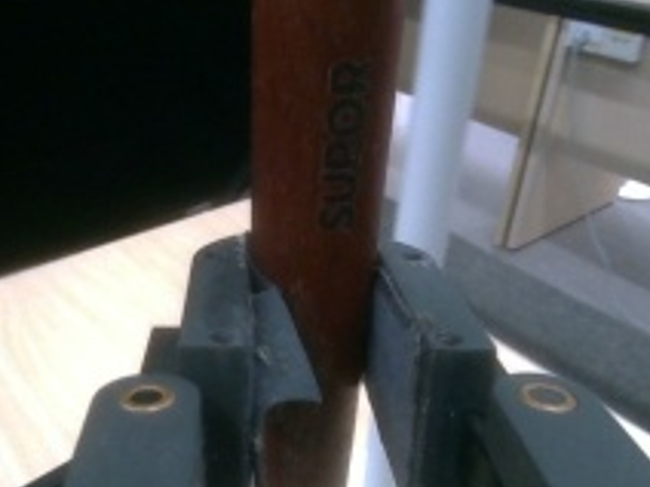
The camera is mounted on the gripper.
1. Is the surface at <648, 173> more in the foreground than the surface at <577, 436>? (Y/N)
N
2. Is the surface at <302, 252> more in the foreground than the surface at <544, 268>? (Y/N)
Y
3. Is the surface at <13, 298> more in the foreground than the surface at <584, 16>? (Y/N)
Y
4. Let me know the depth of the surface at <289, 111>. Roughly is fine.
Approximately 8 centimeters
5. Distance, the surface at <577, 436> to the surface at <302, 252>? Roughly is fine.
Approximately 4 centimeters
6. What distance is there between the surface at <584, 16> and the surface at <648, 173>? Roughly is fine.
Approximately 72 centimeters
